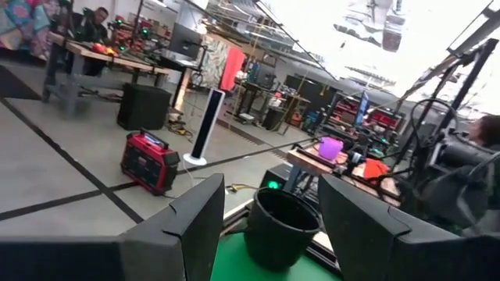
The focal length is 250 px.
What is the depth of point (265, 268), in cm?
58.3
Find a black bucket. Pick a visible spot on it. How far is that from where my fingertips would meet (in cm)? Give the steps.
Where the fingertips would meet: pixel (275, 186), depth ~ 11.0 cm
Black bucket: pixel (278, 203), depth ~ 69.0 cm
Ahead = object depth - fingertip depth = 69.0 - 11.0 = 58.0 cm
Right of the fingertips ~ 6.3 cm
Down from the fingertips ~ 14.7 cm
Total distance = sqrt(ahead**2 + right**2 + down**2) = sqrt(58.0**2 + 6.3**2 + 14.7**2) = 60.2 cm
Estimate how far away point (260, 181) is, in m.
3.334
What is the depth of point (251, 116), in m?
5.879
